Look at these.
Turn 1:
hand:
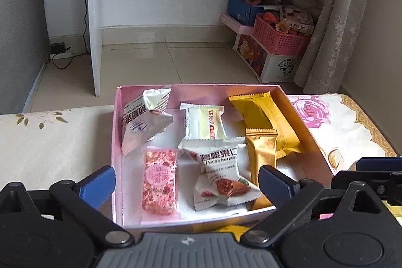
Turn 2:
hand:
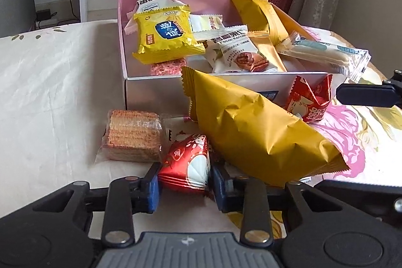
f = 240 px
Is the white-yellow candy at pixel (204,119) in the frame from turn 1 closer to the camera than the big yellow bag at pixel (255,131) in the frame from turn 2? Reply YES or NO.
NO.

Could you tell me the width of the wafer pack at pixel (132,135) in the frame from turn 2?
4.3 cm.

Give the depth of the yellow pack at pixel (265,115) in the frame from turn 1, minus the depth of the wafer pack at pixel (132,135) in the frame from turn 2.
14.1 cm.

